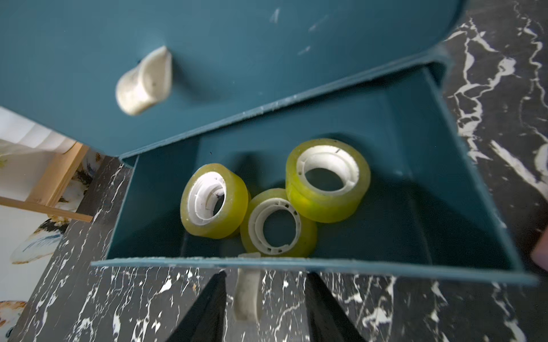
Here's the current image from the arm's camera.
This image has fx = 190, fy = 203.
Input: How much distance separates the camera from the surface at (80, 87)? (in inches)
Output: 3.5 in or so.
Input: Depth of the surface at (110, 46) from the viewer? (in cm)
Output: Its depth is about 7.2 cm.
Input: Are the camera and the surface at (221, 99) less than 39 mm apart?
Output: No.
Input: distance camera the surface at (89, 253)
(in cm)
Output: Somewhere near 37.6 cm.
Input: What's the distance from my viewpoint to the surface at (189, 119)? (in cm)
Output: It's 10.3 cm away.
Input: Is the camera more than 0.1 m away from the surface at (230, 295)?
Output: Yes.
